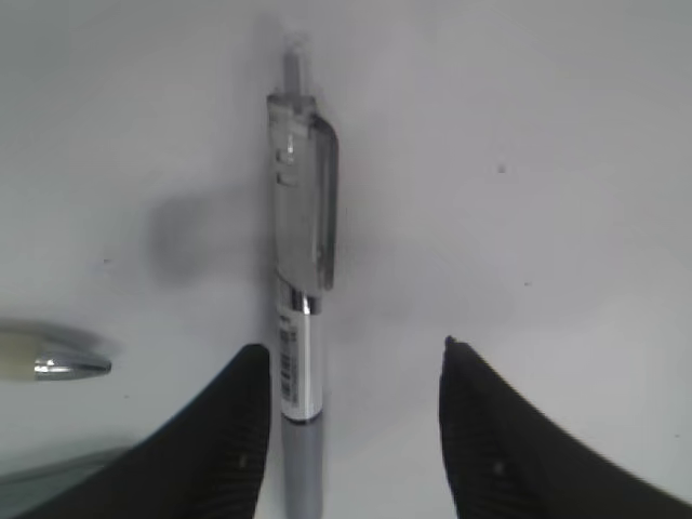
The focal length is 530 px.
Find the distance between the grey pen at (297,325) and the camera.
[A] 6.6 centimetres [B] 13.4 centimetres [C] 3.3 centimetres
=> [B]
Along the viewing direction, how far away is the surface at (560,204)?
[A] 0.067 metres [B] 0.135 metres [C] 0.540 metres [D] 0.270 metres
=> [B]
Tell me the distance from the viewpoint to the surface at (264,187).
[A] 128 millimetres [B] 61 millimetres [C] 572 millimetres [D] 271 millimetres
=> [A]
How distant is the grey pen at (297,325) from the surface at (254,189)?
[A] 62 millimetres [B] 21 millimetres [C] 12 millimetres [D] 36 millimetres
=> [D]
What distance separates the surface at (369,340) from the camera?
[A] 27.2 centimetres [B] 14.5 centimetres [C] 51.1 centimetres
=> [B]
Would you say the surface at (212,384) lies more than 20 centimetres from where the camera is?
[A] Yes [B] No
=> [B]
